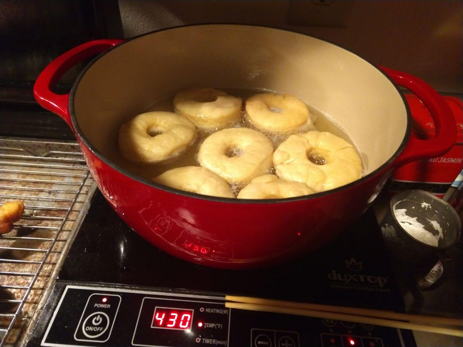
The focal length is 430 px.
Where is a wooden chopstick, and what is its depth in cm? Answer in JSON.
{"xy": [345, 318], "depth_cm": 33.2}
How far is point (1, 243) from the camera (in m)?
0.384
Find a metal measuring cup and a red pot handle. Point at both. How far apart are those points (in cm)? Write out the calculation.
Metal measuring cup: at (421, 235), depth ≈ 40.9 cm
Red pot handle: at (436, 115), depth ≈ 35.7 cm
Difference across the image ≈ 10.8 cm
Depth difference = 40.9 - 35.7 = 5.2 cm
Total distance = √(difference across the image² + depth difference²) = √(10.8² + 5.2²) = 12.0 cm
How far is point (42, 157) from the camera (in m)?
0.464
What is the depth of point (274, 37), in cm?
45.7
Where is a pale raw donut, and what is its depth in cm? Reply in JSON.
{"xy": [319, 150], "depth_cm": 43.2}
